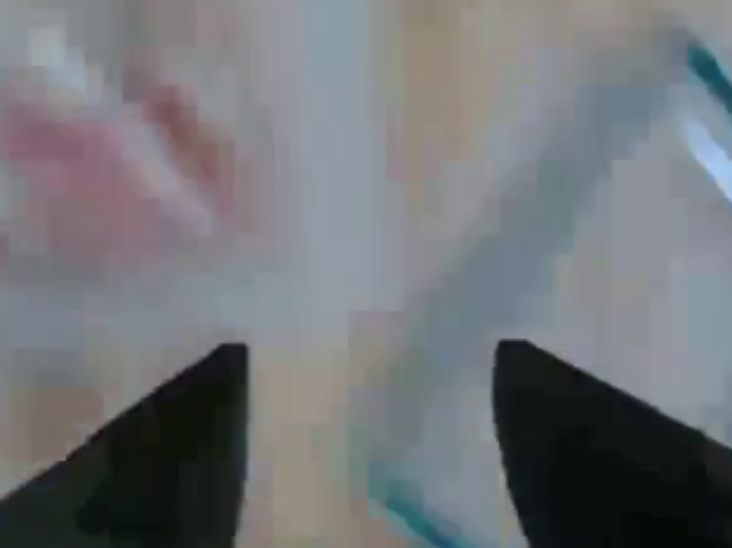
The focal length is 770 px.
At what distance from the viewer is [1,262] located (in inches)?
8.61

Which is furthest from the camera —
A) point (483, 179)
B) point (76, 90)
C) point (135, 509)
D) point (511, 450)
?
point (483, 179)

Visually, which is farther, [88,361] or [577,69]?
[577,69]

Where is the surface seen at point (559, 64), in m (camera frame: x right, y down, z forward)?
(0.075, -0.082, 0.303)

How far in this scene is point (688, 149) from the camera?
34.0cm

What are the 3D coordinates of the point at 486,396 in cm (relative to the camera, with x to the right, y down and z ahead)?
(4.7, 4.8, 30.8)

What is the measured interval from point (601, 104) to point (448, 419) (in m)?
0.141

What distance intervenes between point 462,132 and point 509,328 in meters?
0.080

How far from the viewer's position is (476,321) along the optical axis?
302mm

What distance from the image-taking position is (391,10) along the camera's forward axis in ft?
0.874

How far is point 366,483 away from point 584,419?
214 mm

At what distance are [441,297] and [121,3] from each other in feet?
0.502

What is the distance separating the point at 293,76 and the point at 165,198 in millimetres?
59

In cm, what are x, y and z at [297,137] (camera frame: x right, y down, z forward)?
(-2.3, -4.6, 25.7)

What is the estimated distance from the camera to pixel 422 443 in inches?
11.63

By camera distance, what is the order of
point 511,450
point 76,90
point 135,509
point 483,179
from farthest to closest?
point 483,179
point 76,90
point 511,450
point 135,509

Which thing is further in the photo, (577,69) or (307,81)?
(577,69)

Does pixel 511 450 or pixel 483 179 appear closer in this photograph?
pixel 511 450

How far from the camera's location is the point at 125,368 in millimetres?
241

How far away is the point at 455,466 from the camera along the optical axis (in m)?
0.303

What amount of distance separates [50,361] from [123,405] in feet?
0.090

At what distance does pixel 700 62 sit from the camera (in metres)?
0.338

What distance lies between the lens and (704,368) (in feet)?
1.189
